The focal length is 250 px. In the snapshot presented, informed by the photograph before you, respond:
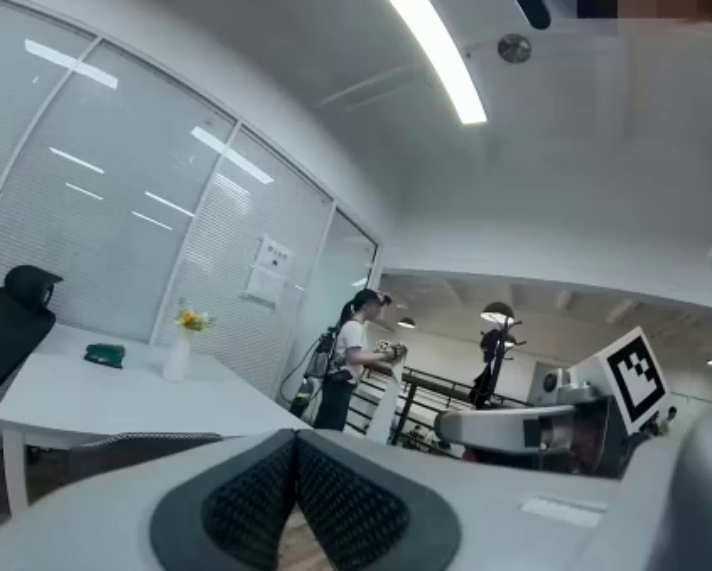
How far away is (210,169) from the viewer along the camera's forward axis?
56.24 inches

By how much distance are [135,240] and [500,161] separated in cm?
367.7

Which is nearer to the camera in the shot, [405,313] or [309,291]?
[309,291]

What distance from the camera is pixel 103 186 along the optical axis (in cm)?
89.6

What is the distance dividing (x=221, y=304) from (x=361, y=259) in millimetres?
1822

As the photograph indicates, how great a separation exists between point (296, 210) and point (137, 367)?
66.93 inches

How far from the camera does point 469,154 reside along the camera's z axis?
9.904ft

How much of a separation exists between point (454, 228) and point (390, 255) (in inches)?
32.84

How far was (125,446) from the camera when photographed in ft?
1.010

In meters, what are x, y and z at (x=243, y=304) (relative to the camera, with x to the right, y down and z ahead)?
(-0.818, 0.138, 1.725)

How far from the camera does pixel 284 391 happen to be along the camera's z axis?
2181 mm

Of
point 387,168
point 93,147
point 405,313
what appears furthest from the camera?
point 405,313

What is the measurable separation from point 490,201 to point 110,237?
3.412 metres

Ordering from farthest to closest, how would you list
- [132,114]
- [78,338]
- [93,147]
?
[132,114]
[93,147]
[78,338]

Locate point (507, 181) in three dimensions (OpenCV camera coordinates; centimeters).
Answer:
(174.7, -117.0, 274.3)

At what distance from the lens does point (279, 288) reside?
6.520ft

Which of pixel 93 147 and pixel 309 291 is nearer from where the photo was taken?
pixel 93 147

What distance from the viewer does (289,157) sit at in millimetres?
1948

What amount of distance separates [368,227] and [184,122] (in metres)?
2.163

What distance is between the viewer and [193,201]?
1.354 m

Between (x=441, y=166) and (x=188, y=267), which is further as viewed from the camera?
(x=441, y=166)

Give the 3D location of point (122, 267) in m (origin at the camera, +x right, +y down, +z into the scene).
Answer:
(-1.269, -0.127, 1.021)

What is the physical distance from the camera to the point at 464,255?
8.877 feet
